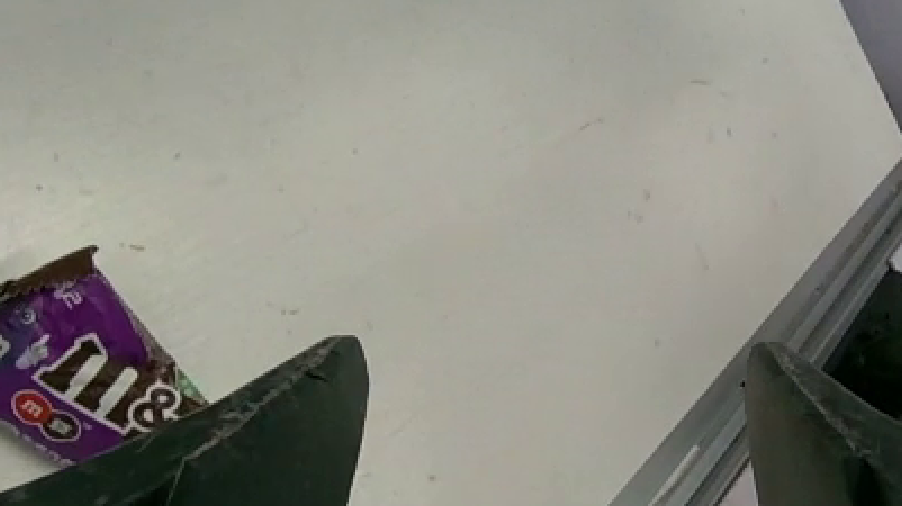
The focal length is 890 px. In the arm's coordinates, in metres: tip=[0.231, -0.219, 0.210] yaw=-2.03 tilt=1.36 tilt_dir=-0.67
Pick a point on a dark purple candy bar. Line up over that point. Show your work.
Dark purple candy bar: pixel (48, 351)
Where the gripper would land: (148, 480)
Error right in the picture ≈ -0.042 m
Error up in the picture ≈ 0.027 m
Picture right, in the arm's axes = (cos(yaw), sin(yaw)) = (cos(-2.03), sin(-2.03)) = (-0.443, -0.896)
Picture up, in the arm's axes = (-sin(yaw), cos(yaw)) = (0.896, -0.443)
Move = error right × picture right + error up × picture up = -0.042 × (-0.443, -0.896) + 0.027 × (0.896, -0.443) = (0.043, 0.026) m
Target = tip + move = (0.231, -0.219) + (0.043, 0.026) = (0.274, -0.193) m
Length of the move = √(0.043² + 0.026²) = 0.050 m
Lined up to begin with (within 0.02 m)? 0.050 ≥ 0.02, so no
